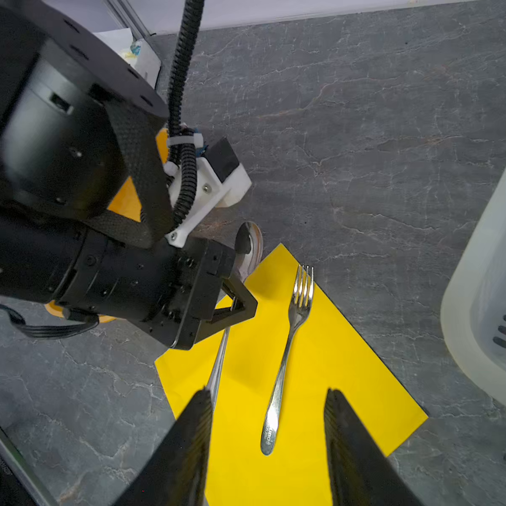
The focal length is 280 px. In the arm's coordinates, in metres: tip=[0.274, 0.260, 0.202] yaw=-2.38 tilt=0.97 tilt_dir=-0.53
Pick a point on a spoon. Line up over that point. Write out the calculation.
Spoon: at (220, 359)
Where the gripper would land: (341, 394)
Gap right in the picture ≈ -0.115 m
Gap up in the picture ≈ 0.031 m
Picture right, in the arm's axes = (cos(yaw), sin(yaw)) = (cos(-2.38), sin(-2.38)) = (-0.724, -0.690)
Picture up, in the arm's axes = (-sin(yaw), cos(yaw)) = (0.690, -0.724)
Move = gap right × picture right + gap up × picture up = -0.115 × (-0.724, -0.690) + 0.031 × (0.690, -0.724) = (0.105, 0.057) m
New position = tip + move = (0.274, 0.260) + (0.105, 0.057) = (0.379, 0.317) m
Distance to move = √(0.105² + 0.057²) = 0.119 m
Lined up already (within 0.02 m)? 0.119 ≥ 0.02, so no
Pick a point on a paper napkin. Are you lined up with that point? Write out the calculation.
Paper napkin: at (331, 359)
Where the gripper would land: (341, 394)
Gap right in the picture ≈ -0.006 m
Gap up in the picture ≈ 0.028 m
Picture right, in the arm's axes = (cos(yaw), sin(yaw)) = (cos(-2.38), sin(-2.38)) = (-0.724, -0.690)
Picture up, in the arm's axes = (-sin(yaw), cos(yaw)) = (0.690, -0.724)
Move = gap right × picture right + gap up × picture up = -0.006 × (-0.724, -0.690) + 0.028 × (0.690, -0.724) = (0.024, -0.016) m
New position = tip + move = (0.274, 0.260) + (0.024, -0.016) = (0.298, 0.244) m
Distance to move = √(0.024² + (-0.016)²) = 0.029 m
Lined up (within 0.02 m)? 0.029 ≥ 0.02, so no
